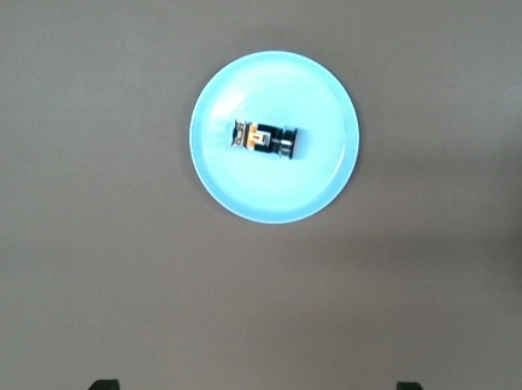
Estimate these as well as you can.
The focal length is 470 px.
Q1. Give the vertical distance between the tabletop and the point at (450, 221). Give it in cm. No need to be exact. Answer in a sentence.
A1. Its height is 0 centimeters.

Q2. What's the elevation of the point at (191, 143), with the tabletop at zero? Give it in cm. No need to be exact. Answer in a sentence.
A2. It's 2 centimeters up.

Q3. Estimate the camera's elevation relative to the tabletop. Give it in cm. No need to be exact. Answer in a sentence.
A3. It's 54 centimeters up.

